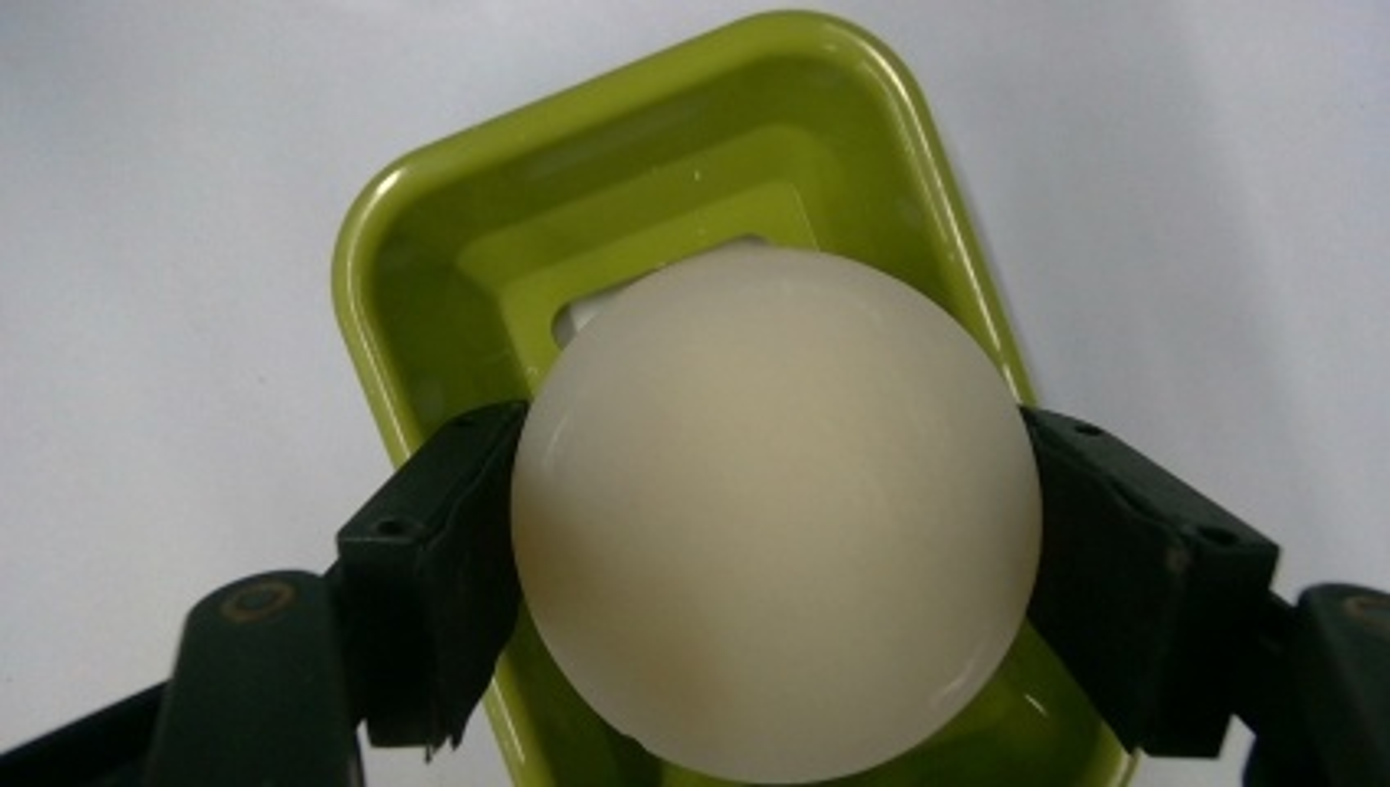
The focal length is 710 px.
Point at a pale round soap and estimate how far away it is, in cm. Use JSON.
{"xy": [775, 483], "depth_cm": 7.5}
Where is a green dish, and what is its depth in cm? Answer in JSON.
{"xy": [755, 136], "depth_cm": 12.4}
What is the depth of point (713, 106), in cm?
11.4
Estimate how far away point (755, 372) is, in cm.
7.6
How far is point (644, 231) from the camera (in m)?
0.132
